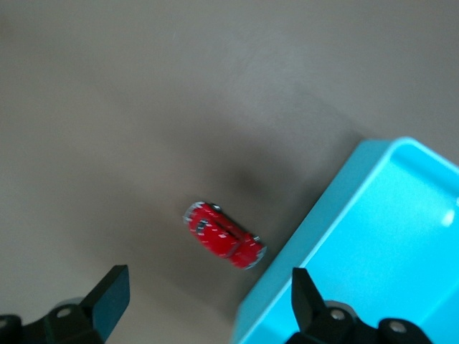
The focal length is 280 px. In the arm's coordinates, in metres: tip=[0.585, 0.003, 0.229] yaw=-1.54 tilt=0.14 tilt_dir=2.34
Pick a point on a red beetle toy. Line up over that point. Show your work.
Red beetle toy: at (217, 232)
Spot straight below the gripper: (238, 182)
Offset right in the image ≈ -0.025 m
Offset up in the image ≈ -0.056 m
Image right, in the arm's axes = (cos(yaw), sin(yaw)) = (cos(-1.54), sin(-1.54)) = (0.031, -1.000)
Image up, in the arm's axes = (-sin(yaw), cos(yaw)) = (1.000, 0.031)
Move = offset right × image right + offset up × image up = -0.025 × (0.031, -1.000) + (-0.056) × (1.000, 0.031) = (-0.057, 0.023) m
Target = tip + move = (0.585, 0.003) + (-0.057, 0.023) = (0.528, 0.026) m
Length of the move = √((-0.057)² + 0.023²) = 0.061 m
Lined up before moving (within 0.02 m)? 0.061 ≥ 0.02, so no
